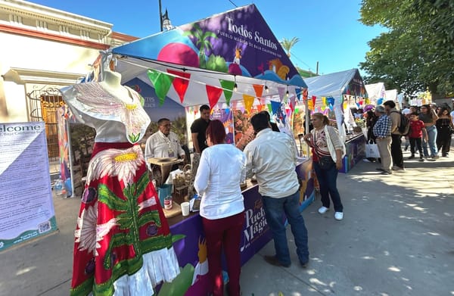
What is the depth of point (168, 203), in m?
2.062
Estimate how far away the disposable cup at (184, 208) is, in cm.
190.9
